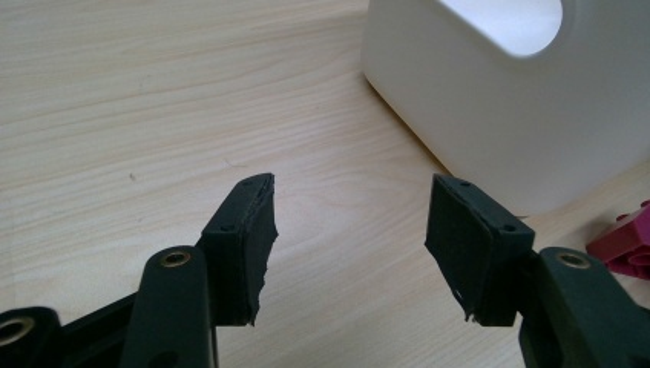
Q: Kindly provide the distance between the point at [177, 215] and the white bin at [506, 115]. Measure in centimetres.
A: about 16.8 cm
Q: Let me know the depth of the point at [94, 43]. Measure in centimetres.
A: about 24.5 cm
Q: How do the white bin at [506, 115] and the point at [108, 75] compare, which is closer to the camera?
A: the white bin at [506, 115]
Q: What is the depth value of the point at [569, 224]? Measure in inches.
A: about 7.7 in
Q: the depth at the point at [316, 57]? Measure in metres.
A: about 0.263 m
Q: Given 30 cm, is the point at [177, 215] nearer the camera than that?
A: yes
